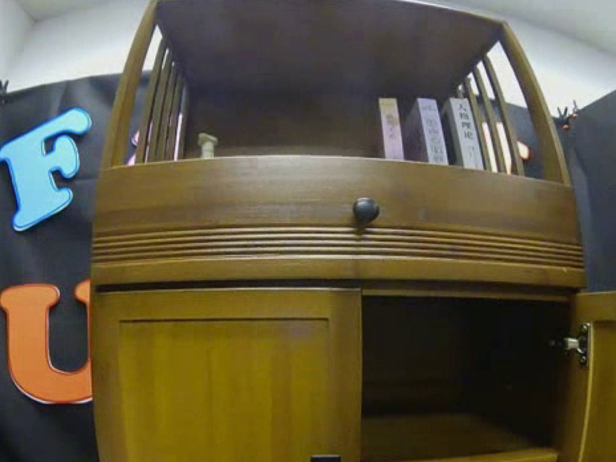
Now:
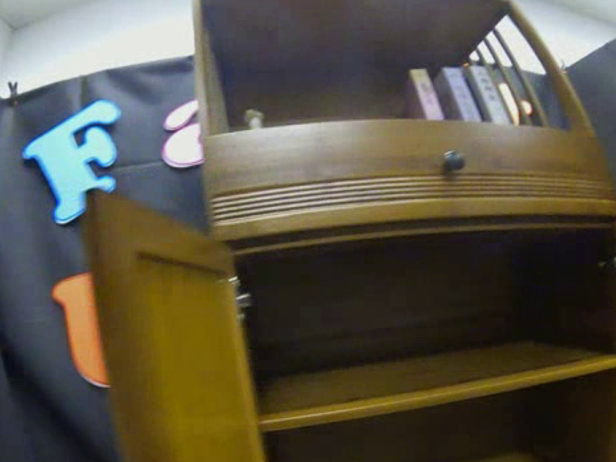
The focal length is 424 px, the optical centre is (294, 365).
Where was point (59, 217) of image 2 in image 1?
[17, 223]
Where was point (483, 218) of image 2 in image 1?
[393, 281]
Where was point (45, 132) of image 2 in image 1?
[20, 135]
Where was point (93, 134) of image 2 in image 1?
[62, 143]
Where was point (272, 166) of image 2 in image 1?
[157, 206]
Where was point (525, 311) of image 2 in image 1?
[469, 378]
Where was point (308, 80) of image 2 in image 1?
[278, 105]
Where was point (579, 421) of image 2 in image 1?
out of view
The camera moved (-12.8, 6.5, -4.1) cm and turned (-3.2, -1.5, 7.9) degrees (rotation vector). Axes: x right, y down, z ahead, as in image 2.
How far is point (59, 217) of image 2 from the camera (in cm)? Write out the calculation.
Match in image 1: (17, 223)
Lens distortion: too large to triangulate
Depth ≈ 82.2 cm
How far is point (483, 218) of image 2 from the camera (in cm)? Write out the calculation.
Match in image 1: (393, 281)
Lens distortion: too large to triangulate
Depth ≈ 43.2 cm
